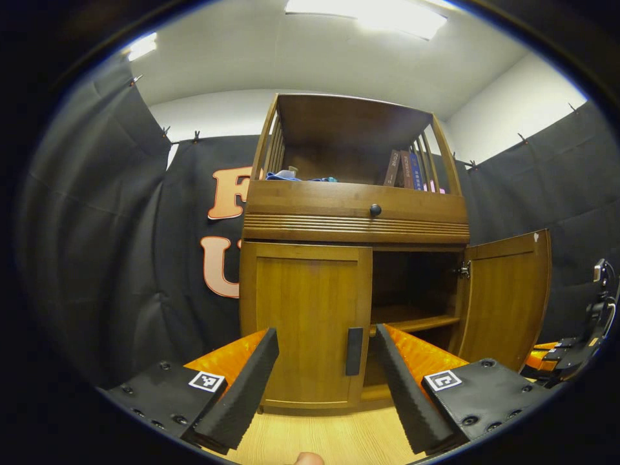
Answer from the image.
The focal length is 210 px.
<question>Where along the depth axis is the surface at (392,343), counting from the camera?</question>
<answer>The camera is separated from the surface at (392,343) by 4.2 inches.</answer>
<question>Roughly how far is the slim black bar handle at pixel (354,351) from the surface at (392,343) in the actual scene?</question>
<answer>Measured in 3D, the distance from the slim black bar handle at pixel (354,351) to the surface at (392,343) is 13.0 inches.</answer>
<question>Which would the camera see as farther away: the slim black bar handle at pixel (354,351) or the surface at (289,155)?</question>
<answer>Of the slim black bar handle at pixel (354,351) and the surface at (289,155), the camera is farther from the surface at (289,155).</answer>
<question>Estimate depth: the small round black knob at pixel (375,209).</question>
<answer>In this image, the depth of the small round black knob at pixel (375,209) is roughly 16.0 inches.</answer>
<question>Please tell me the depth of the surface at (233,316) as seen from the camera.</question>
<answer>The range from the camera to the surface at (233,316) is 32.6 inches.</answer>
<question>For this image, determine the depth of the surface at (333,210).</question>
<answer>Looking through the camera, the surface at (333,210) is about 16.7 inches away.</answer>
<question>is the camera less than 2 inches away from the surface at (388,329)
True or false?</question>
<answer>False</answer>
